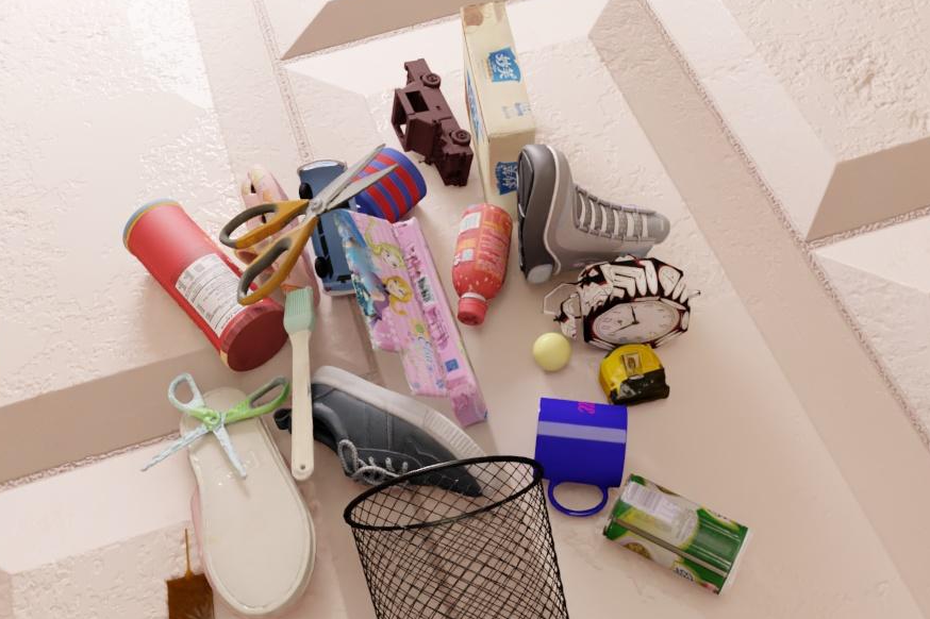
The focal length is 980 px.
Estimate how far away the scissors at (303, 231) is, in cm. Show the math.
Edge pixels: (237, 301), (395, 166)
Actual span across the view ≈ 21.6 cm
Span in the image = √((395 − 237)² + (301 − 166)²) = 208 px
Depth = focal length × actual span ÷ span in the image = 980 × 21.6 ÷ 208 = 101.8 cm
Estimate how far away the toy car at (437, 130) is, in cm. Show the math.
Edge pixels: (405, 63), (467, 181)
Actual span across the view ≈ 16.3 cm
Span in the image = √((467 − 405)² + (181 − 63)²) = 133 px
Depth = focal length × actual span ÷ span in the image = 980 × 16.3 ÷ 133 = 120.1 cm
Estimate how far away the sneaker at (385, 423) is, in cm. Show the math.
Edge pixels: (312, 417), (480, 487)
Actual span across the view ≈ 17.9 cm
Span in the image = √((480 − 312)² + (487 − 417)²) = 182 px
Depth = focal length × actual span ÷ span in the image = 980 × 17.9 ÷ 182 = 96.4 cm
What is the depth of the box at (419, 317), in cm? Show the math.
Edge pixels: (389, 221), (462, 425)
Actual span across the view ≈ 22.4 cm
Span in the image = √((462 − 389)² + (425 − 221)²) = 217 px
Depth = focal length × actual span ÷ span in the image = 980 × 22.4 ÷ 217 = 101.2 cm
